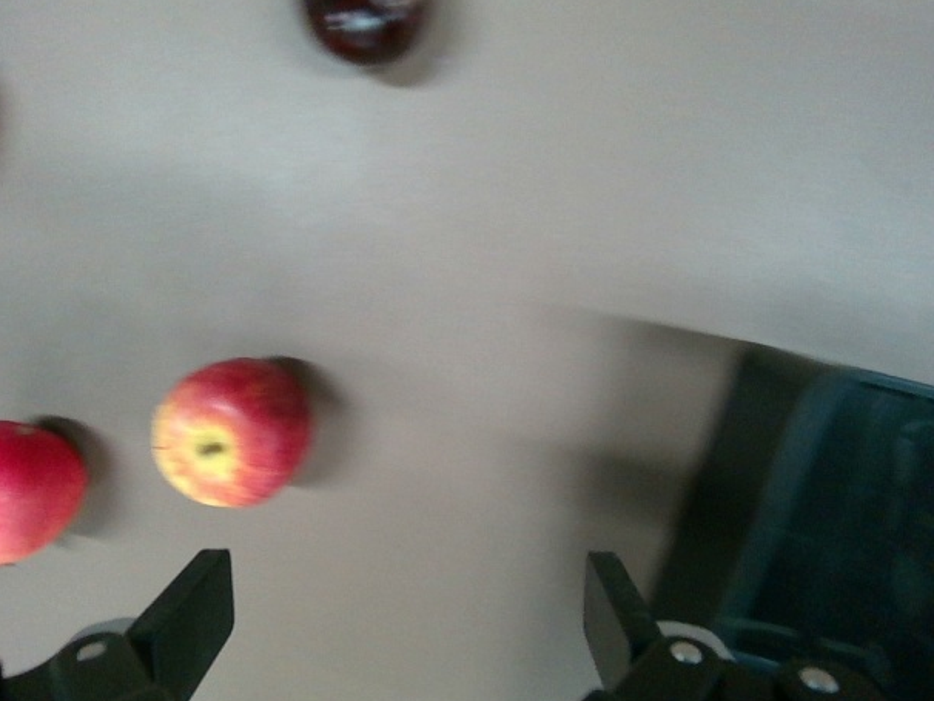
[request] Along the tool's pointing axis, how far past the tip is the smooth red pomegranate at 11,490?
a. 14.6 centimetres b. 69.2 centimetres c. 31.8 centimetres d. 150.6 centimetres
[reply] a.
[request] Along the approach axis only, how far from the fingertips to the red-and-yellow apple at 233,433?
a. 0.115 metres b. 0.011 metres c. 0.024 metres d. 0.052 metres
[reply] a.
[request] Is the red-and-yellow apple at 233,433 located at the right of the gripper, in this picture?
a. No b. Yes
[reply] a.
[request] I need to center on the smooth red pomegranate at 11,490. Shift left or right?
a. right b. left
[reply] b.
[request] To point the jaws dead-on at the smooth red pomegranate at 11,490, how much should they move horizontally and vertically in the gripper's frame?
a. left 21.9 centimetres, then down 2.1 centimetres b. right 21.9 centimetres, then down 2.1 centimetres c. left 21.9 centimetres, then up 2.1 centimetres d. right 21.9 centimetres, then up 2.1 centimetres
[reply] a.
